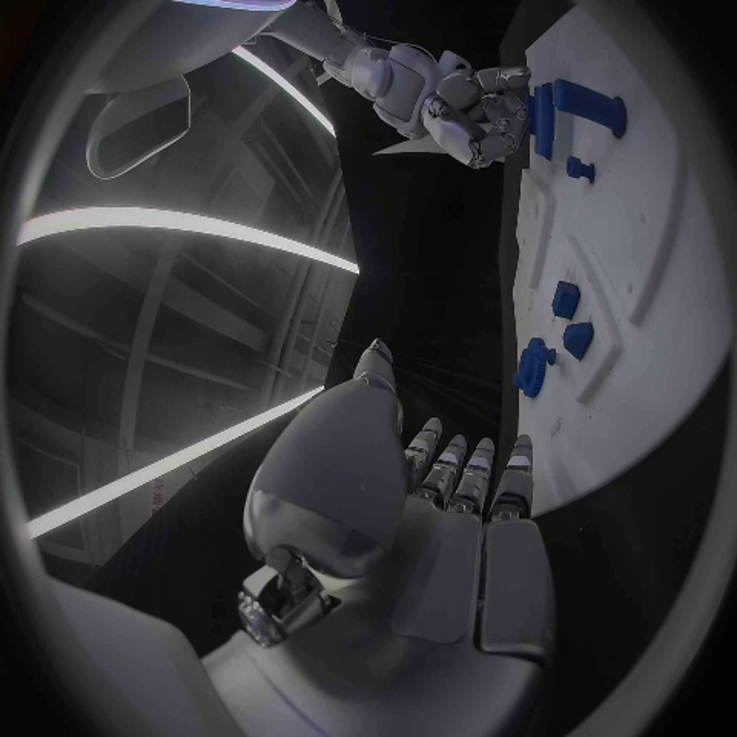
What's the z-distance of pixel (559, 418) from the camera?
107 millimetres
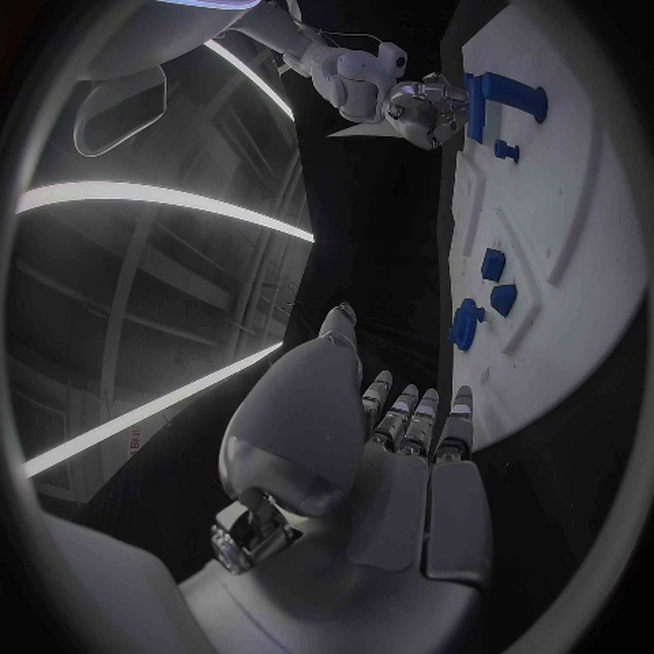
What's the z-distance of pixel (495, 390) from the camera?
97 millimetres
